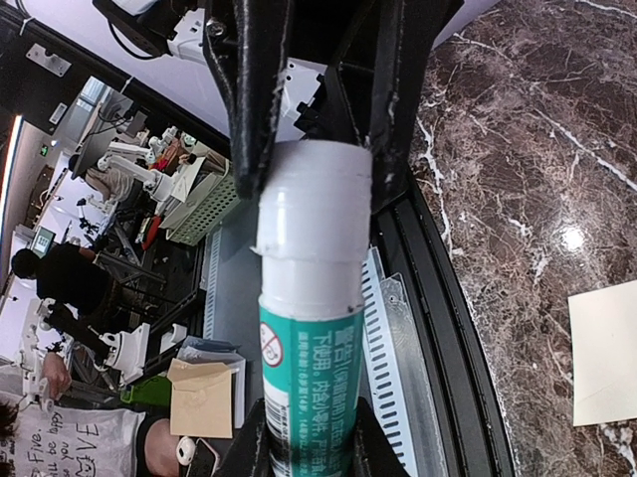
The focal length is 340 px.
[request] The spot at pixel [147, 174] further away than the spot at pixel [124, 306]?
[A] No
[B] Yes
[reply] A
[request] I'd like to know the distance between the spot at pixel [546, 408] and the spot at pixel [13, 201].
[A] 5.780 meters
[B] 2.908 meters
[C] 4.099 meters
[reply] A
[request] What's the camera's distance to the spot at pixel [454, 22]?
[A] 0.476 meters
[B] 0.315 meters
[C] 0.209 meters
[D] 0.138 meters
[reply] A
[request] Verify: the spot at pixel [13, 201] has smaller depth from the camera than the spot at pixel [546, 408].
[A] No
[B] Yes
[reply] A
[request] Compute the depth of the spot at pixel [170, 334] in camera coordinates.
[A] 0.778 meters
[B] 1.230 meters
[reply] A
